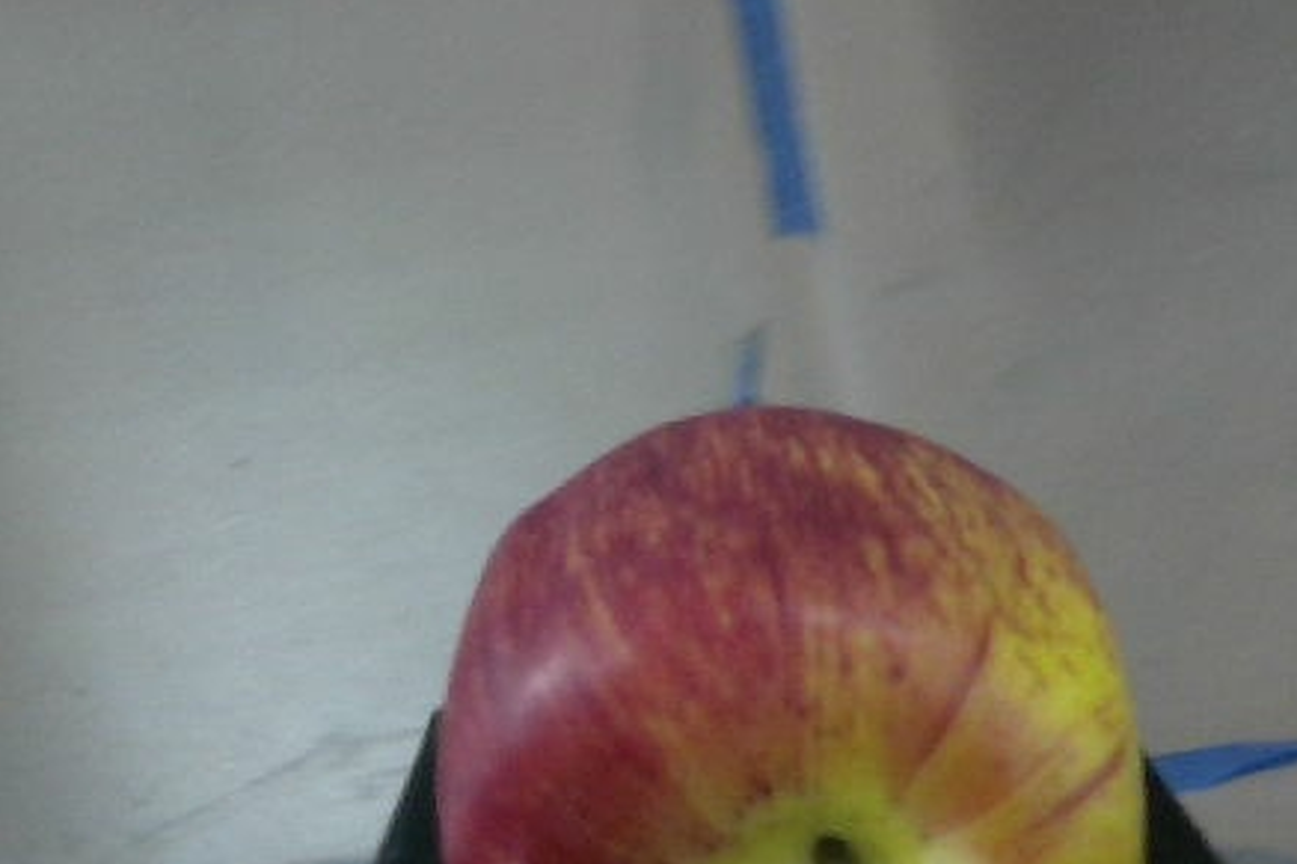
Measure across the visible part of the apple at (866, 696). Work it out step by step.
Real span ≈ 6.1 cm
Edge pixels: (449, 696), (1126, 696)
Apparent span = 1126 - 449 = 677 px
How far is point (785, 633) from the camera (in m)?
0.114
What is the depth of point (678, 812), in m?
0.113
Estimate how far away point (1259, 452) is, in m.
0.289
